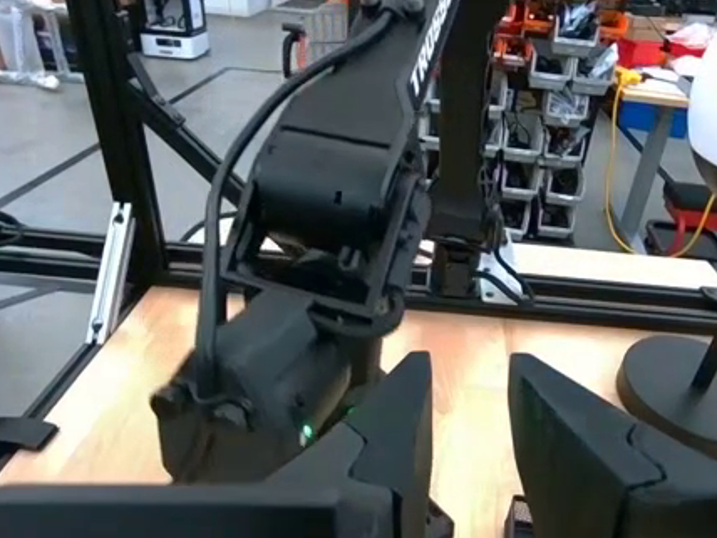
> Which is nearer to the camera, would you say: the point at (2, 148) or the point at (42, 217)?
the point at (42, 217)
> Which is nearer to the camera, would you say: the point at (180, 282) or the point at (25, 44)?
the point at (180, 282)
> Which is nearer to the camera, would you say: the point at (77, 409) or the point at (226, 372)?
the point at (226, 372)
